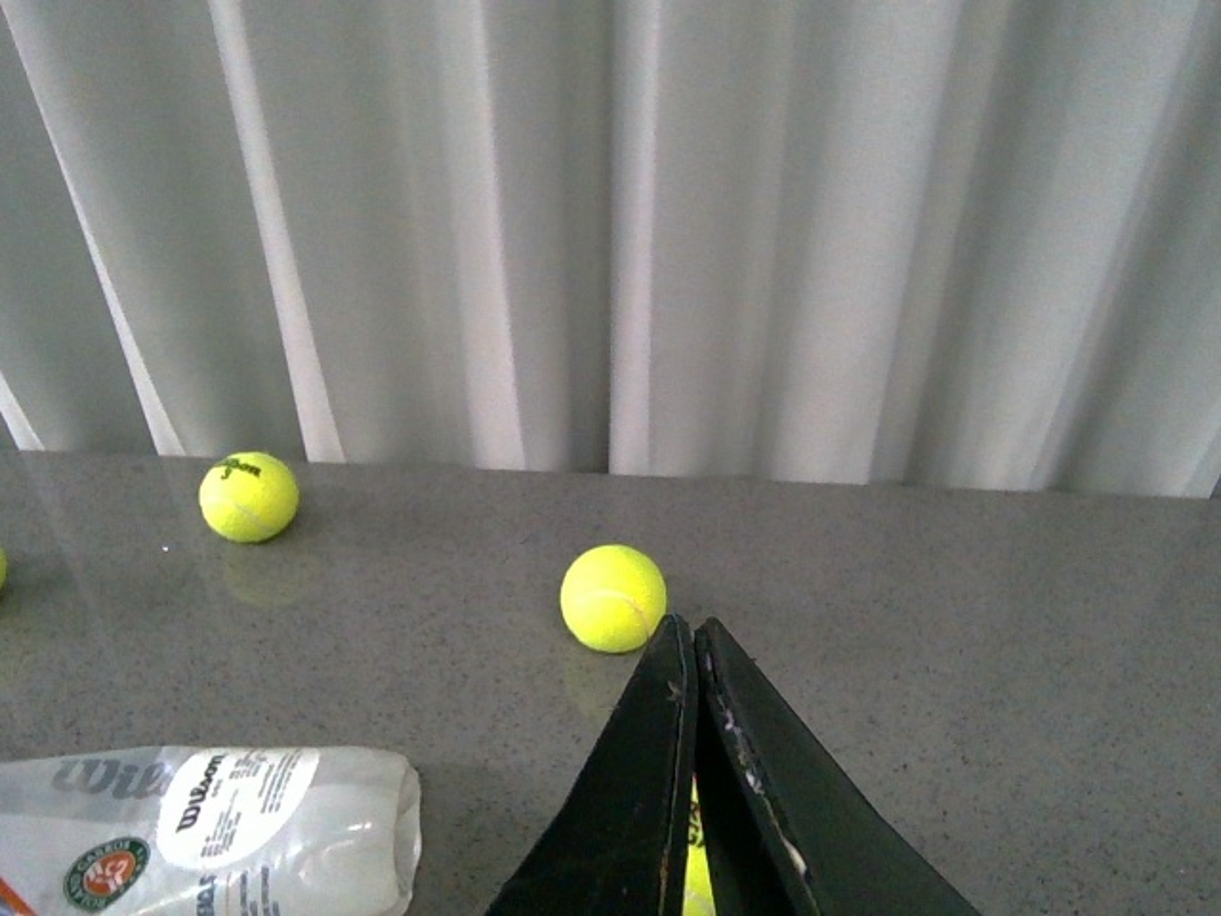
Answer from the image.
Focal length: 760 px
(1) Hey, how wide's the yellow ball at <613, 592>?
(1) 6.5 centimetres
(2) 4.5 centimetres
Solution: 1
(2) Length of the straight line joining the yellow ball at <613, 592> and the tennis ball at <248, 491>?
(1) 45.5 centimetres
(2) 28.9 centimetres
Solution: 2
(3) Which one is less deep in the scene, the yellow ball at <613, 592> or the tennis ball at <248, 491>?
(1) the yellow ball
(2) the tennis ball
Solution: 1
